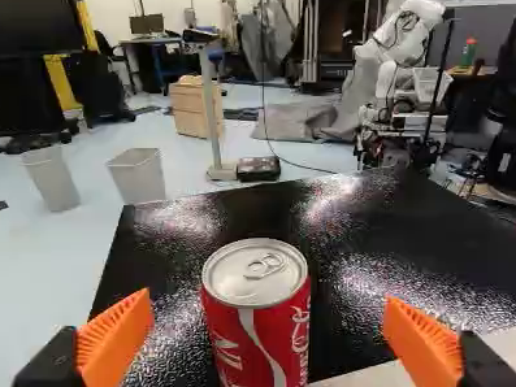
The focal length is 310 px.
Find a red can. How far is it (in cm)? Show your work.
Position in the image: (256, 282)
Opposite edges: (208, 331), (308, 331)
Size in pixels = 308 - 208 = 100 px
Real size: about 5.2 cm
Depth = focal length * real size / size in pixels = 310 * 5.2 / 100 = 16.1 cm
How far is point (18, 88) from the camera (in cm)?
329.9
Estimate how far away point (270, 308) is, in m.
0.141
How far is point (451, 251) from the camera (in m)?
0.339
